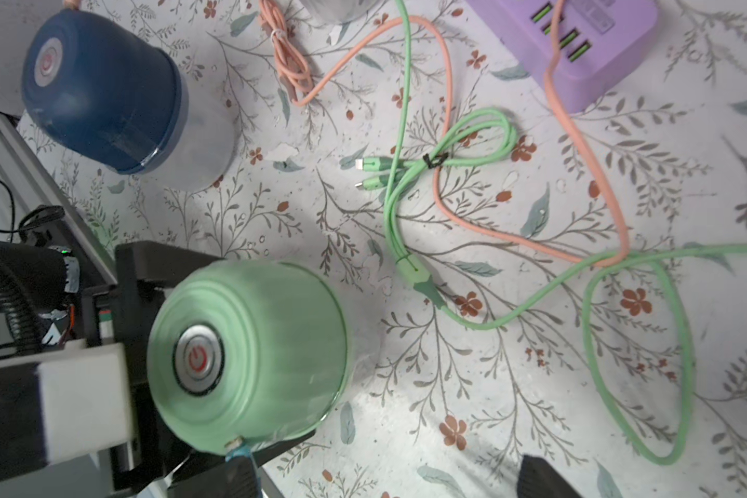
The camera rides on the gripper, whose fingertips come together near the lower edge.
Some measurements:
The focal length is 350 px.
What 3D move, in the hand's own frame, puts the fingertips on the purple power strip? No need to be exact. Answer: 11 centimetres right; 12 centimetres up; 15 centimetres forward
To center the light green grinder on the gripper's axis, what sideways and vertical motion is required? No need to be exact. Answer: 5 centimetres left; 1 centimetre up
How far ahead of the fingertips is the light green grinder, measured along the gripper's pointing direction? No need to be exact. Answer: 5 centimetres
